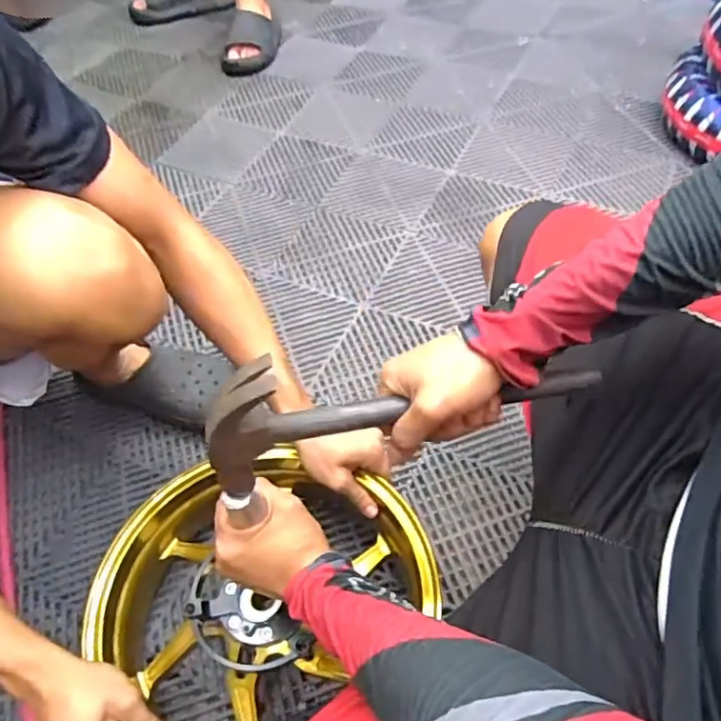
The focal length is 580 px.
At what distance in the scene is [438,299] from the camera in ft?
3.187

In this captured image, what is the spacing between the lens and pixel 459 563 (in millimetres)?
696

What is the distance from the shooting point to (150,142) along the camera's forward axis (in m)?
1.314

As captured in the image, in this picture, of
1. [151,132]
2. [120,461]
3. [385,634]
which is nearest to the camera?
[385,634]

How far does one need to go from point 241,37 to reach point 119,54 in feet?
1.070

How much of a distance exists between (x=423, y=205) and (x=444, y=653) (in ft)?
2.990

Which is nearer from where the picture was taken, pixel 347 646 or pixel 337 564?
pixel 347 646

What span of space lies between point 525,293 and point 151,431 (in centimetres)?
63.2

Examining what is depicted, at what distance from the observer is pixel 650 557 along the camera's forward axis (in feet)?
1.303

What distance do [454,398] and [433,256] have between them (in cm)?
67.9

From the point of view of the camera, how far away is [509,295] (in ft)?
1.333

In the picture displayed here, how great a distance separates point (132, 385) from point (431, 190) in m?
0.664

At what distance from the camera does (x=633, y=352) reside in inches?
18.49

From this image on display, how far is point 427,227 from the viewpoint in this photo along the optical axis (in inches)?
42.55

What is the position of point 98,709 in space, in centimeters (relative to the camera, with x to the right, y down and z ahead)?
(-22.9, 30.5, 48.3)

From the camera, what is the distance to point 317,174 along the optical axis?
1.199m

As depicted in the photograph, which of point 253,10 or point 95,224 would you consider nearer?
point 95,224

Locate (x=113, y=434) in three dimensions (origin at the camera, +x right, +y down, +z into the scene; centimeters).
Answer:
(-36.1, 11.1, 84.4)

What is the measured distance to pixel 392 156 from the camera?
1.219 metres

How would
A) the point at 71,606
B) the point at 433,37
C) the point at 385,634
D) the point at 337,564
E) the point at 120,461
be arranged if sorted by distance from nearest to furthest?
the point at 385,634, the point at 337,564, the point at 71,606, the point at 120,461, the point at 433,37

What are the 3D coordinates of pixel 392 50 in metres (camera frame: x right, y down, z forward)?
(0.078, -0.732, 1.451)

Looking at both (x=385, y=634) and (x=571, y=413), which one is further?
(x=571, y=413)

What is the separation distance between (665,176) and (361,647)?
3.525ft
